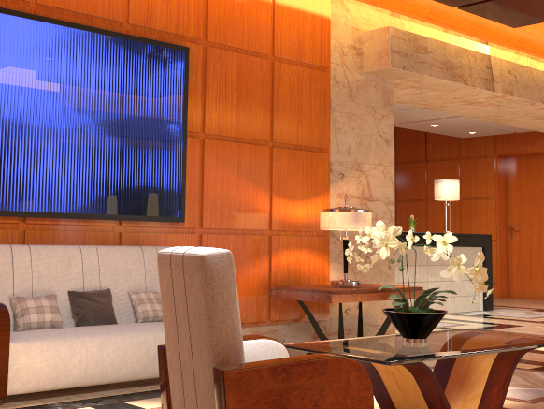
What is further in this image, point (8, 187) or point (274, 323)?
point (274, 323)

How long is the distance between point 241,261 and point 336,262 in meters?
1.27

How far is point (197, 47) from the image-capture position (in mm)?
6947

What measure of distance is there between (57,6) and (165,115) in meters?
1.22

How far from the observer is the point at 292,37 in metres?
7.73

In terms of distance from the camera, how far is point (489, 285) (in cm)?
1274

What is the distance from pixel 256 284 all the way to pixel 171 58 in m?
2.12

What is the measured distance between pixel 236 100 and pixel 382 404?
3.56 m

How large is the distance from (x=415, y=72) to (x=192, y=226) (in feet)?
10.2

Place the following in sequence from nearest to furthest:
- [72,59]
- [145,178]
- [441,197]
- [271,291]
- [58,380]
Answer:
[58,380]
[72,59]
[145,178]
[271,291]
[441,197]

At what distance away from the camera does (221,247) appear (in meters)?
7.09

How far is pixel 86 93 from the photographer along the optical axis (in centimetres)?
614

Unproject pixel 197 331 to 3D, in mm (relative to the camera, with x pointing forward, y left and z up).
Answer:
(2925, 259, -440)

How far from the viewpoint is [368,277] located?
8475mm

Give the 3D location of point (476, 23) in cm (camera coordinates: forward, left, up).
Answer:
(997, -248, 219)

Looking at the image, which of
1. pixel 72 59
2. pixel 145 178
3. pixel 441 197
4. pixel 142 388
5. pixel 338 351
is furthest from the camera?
pixel 441 197

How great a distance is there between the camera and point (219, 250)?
2871 millimetres

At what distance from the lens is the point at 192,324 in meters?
2.97

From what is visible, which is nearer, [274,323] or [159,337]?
[159,337]

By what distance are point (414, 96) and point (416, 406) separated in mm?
6231

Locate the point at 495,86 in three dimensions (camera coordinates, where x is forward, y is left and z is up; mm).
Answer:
(9585, -2594, 1366)

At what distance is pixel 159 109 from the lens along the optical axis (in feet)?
21.6

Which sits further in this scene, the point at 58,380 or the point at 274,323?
the point at 274,323
